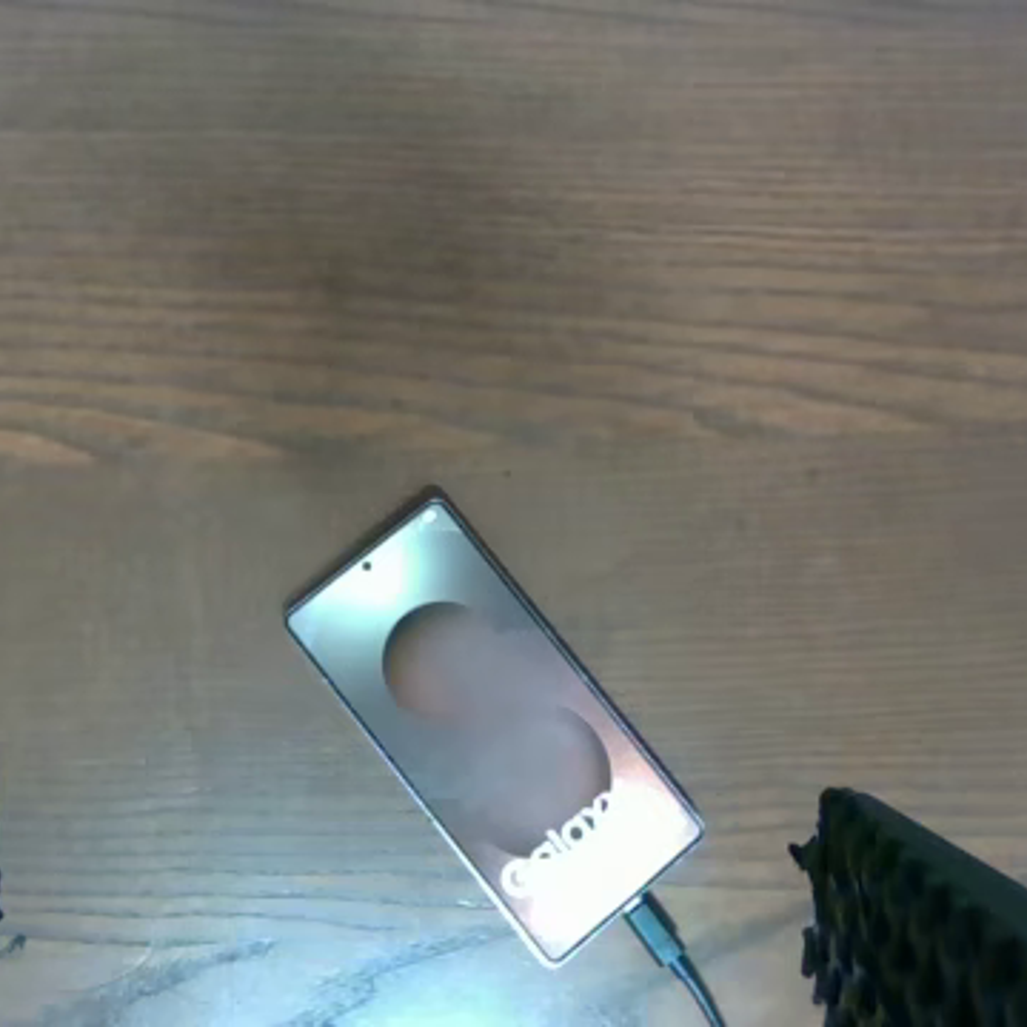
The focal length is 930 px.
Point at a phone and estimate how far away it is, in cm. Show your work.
Pixel: (549, 797)
Edges: (352, 551), (631, 901)
Span in pixels = sqrt((631 - 352)**2 + (901 - 551)**2) = 448 px
Real span ~ 16.5 cm
Distance = focal length * real span / span in pixels = 930 * 16.5 / 448 = 34.3 cm
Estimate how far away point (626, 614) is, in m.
0.366
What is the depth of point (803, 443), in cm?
38.4
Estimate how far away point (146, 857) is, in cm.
33.8
